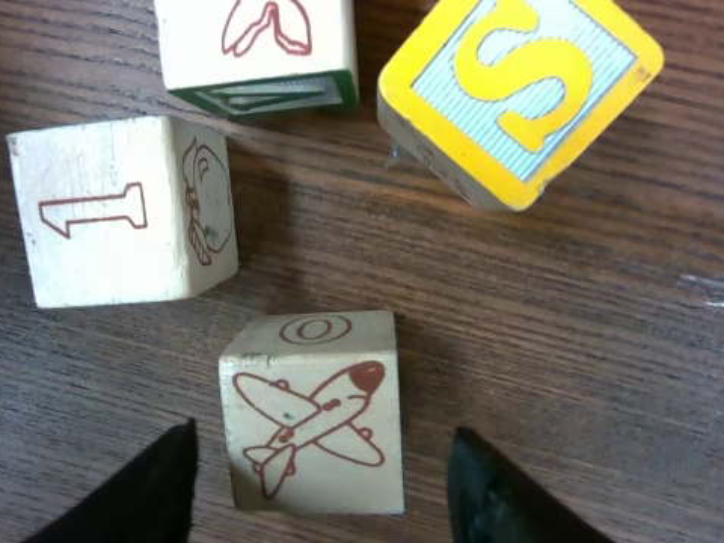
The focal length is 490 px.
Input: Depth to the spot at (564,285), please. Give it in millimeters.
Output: I'd say 106mm.
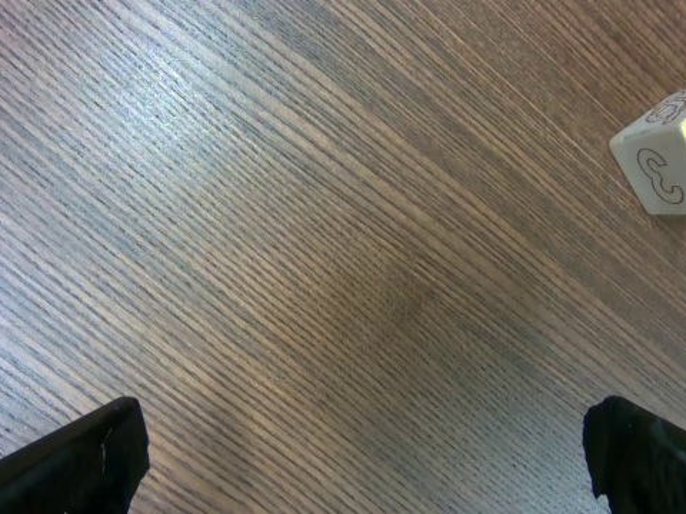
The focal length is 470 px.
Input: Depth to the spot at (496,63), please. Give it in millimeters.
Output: I'd say 147mm.
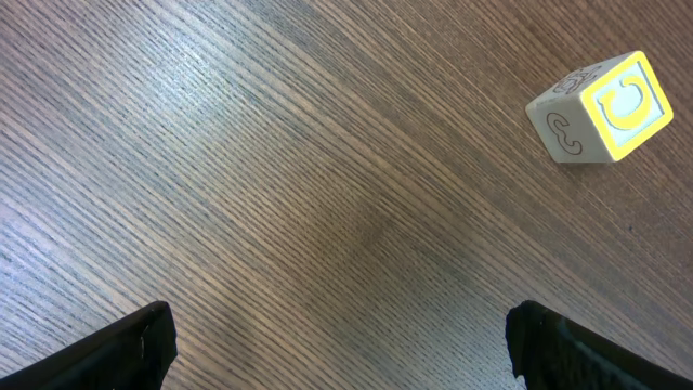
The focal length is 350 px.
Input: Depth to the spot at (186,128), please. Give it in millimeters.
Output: I'd say 137mm.
